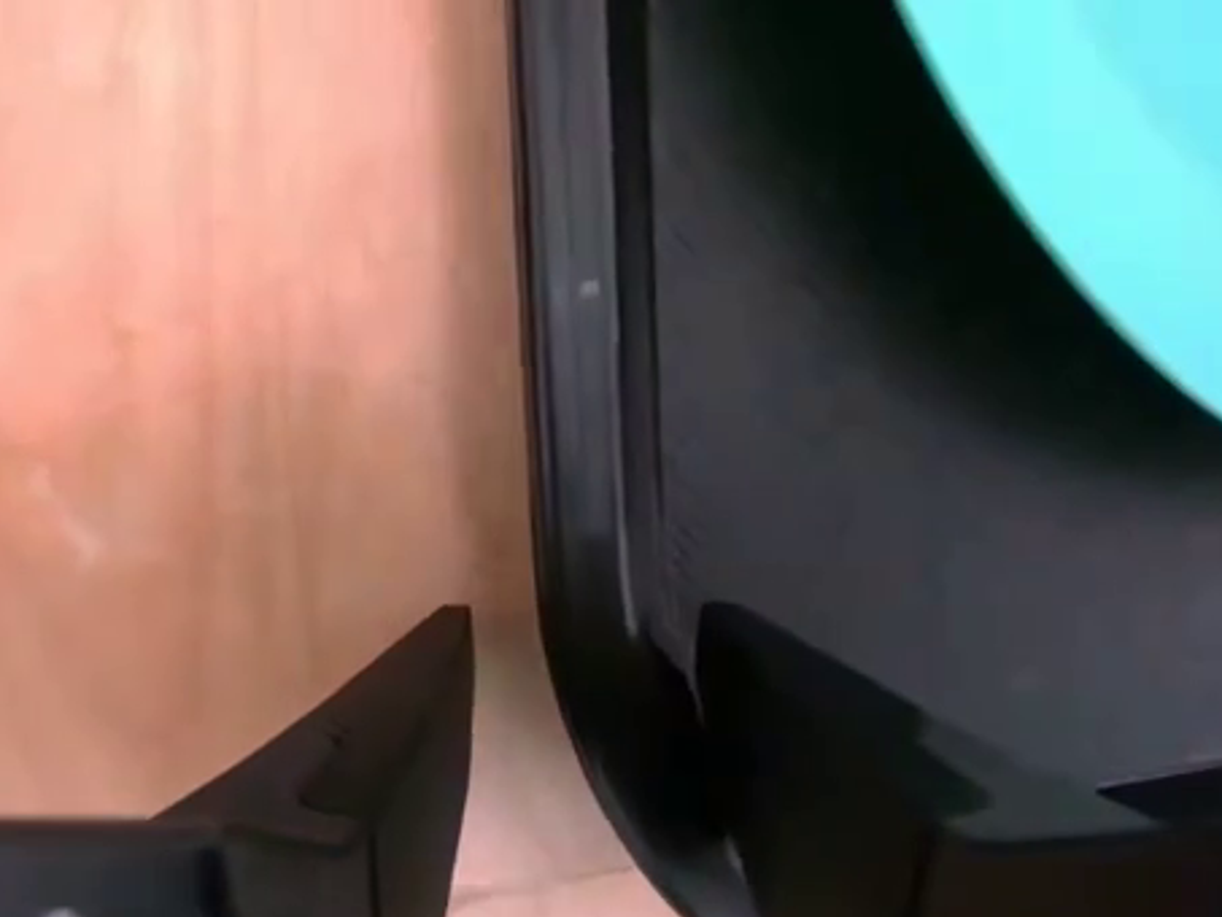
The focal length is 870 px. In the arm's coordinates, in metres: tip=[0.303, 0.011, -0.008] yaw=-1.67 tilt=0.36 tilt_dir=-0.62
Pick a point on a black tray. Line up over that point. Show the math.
Black tray: at (578, 405)
Spot straight below the gripper: (579, 636)
Offset right in the picture: about -0.005 m
Offset up in the picture: about 0.028 m
Picture right, in the arm's axes = (cos(yaw), sin(yaw)) = (cos(-1.67), sin(-1.67)) = (-0.099, -0.995)
Picture up, in the arm's axes = (-sin(yaw), cos(yaw)) = (0.995, -0.099)
Move = offset right * picture right + offset up * picture up = -0.005 * (-0.099, -0.995) + 0.028 * (0.995, -0.099) = (0.028, 0.002) m
Target = tip + move = (0.303, 0.011) + (0.028, 0.002) = (0.331, 0.013) m
Length of the move = sqrt(0.028^2 + 0.002^2) = 0.028 m
Lined up before moving (within 0.02 m)? 0.028 >= 0.02, so no
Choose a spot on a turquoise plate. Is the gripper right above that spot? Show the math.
Turquoise plate: at (1166, 163)
Spot straight below the gripper: (579, 636)
Offset right in the picture: about 0.069 m
Offset up in the picture: about 0.058 m
Picture right, in the arm's axes = (cos(yaw), sin(yaw)) = (cos(-1.67), sin(-1.67)) = (-0.099, -0.995)
Picture up, in the arm's axes = (-sin(yaw), cos(yaw)) = (0.995, -0.099)
Move = offset right * picture right + offset up * picture up = 0.069 * (-0.099, -0.995) + 0.058 * (0.995, -0.099) = (0.051, -0.074) m
Target = tip + move = (0.303, 0.011) + (0.051, -0.074) = (0.354, -0.063) m
Length of the move = sqrt(0.051^2 + (-0.074)^2) = 0.090 m
Lined up (within 0.02 m)? 0.090 >= 0.02, so no
